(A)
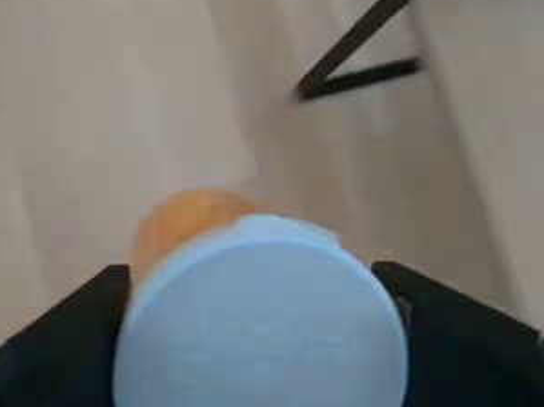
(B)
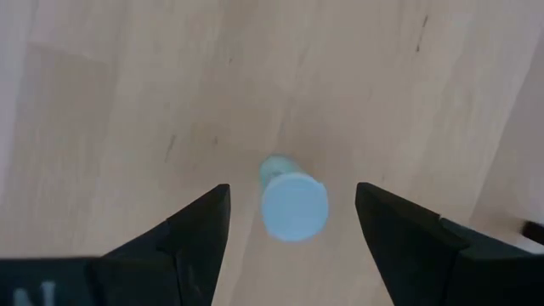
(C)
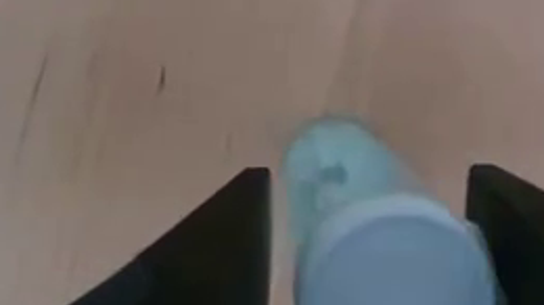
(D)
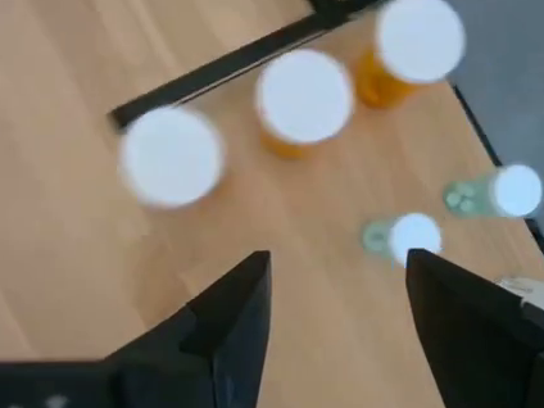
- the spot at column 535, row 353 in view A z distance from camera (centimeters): 8
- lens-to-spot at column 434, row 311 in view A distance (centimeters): 9
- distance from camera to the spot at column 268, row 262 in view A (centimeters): 8
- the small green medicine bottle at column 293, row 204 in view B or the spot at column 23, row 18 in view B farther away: spot at column 23, row 18 in view B
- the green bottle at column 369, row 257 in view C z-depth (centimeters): 8
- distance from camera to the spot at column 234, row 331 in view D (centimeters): 7
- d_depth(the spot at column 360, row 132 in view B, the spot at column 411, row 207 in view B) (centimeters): 8
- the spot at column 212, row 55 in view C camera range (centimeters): 14
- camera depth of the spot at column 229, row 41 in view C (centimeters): 14
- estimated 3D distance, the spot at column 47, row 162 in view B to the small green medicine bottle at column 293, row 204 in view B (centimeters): 15
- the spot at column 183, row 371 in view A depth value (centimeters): 8
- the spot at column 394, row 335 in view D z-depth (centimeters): 25
